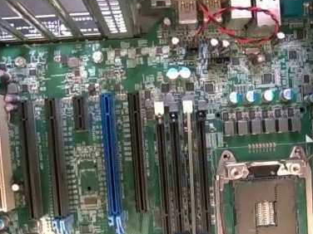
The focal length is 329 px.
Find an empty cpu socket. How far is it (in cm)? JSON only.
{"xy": [265, 214], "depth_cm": 25.8}
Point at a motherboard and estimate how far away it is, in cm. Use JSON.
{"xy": [84, 72], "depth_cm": 25.1}
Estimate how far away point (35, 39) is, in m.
0.243
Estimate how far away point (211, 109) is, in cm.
25.5
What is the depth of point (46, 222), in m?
0.254
